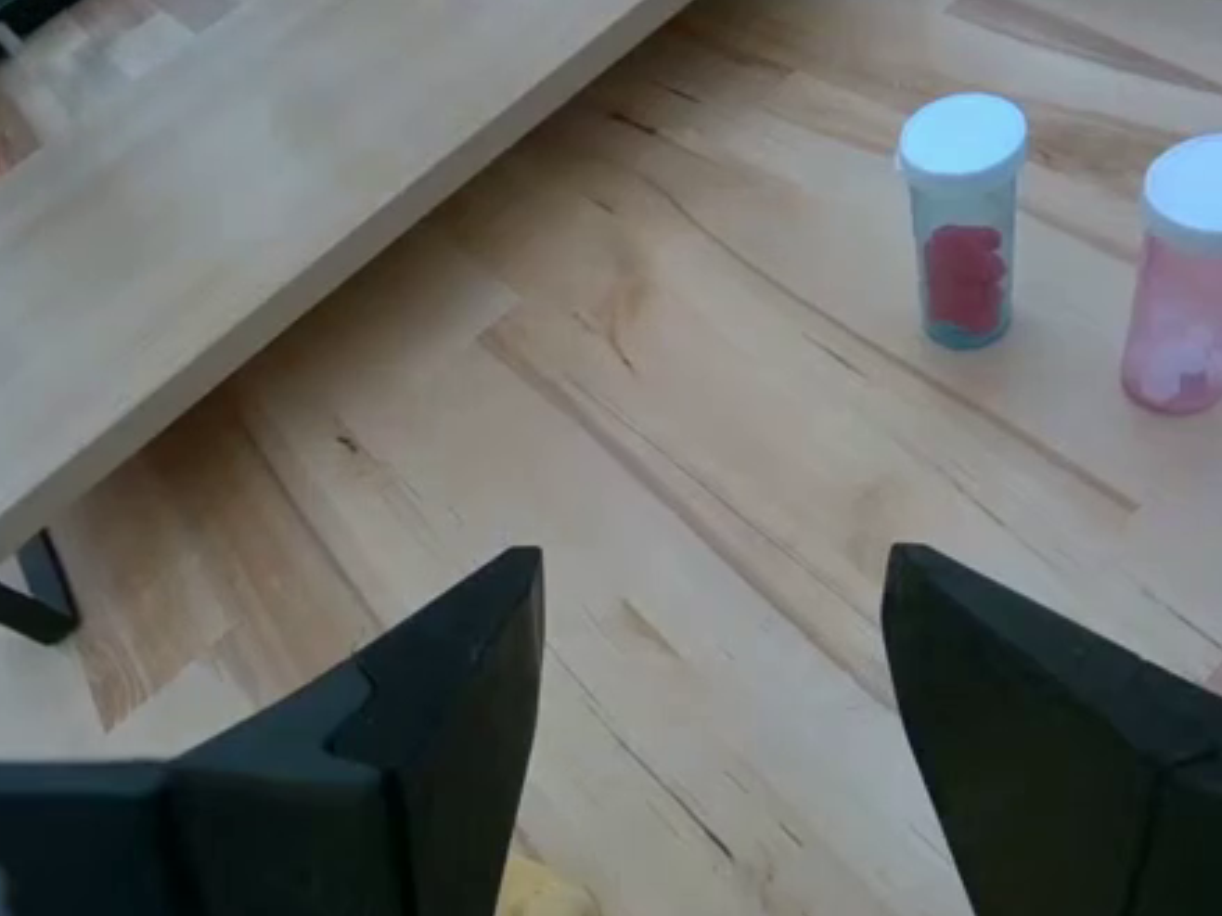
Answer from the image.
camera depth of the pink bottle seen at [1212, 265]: 6.8 inches
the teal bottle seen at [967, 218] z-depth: 8.0 inches
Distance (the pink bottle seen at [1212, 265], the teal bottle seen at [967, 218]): 2.0 inches
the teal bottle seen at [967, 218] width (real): 0.9 inches
